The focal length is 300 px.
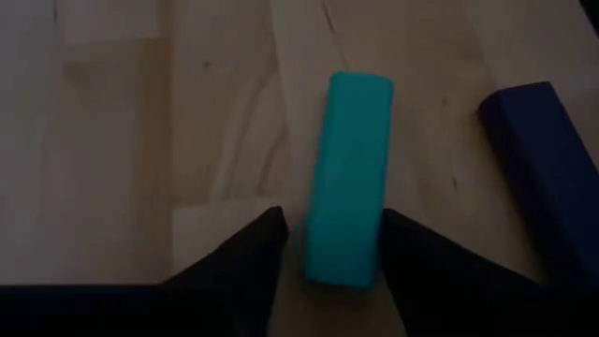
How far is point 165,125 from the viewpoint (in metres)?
0.104

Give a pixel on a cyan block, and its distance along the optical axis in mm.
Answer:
(346, 178), 88 mm

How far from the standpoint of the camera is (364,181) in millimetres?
87

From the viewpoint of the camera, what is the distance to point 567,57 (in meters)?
0.117

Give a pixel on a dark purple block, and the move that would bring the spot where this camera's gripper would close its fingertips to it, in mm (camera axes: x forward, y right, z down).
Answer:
(542,160), offset (-13, 68, -22)

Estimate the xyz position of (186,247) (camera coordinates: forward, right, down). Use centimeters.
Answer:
(9.3, -3.6, 2.4)

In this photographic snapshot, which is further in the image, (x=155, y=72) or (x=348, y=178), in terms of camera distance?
(x=155, y=72)

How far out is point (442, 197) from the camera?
0.326 feet

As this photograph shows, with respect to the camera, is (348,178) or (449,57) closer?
(348,178)

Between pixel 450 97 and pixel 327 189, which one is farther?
pixel 450 97

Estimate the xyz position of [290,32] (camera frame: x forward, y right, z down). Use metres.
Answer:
(0.115, -0.004, -0.053)

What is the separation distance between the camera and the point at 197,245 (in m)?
0.095

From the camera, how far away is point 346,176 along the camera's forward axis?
88 mm

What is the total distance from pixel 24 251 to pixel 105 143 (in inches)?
1.57

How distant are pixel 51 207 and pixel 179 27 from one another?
3.03 inches

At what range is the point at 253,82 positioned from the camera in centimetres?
10.9

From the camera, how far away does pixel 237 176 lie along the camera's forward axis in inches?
3.93

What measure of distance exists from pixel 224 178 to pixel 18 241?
0.216 feet

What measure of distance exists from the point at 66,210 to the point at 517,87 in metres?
0.155
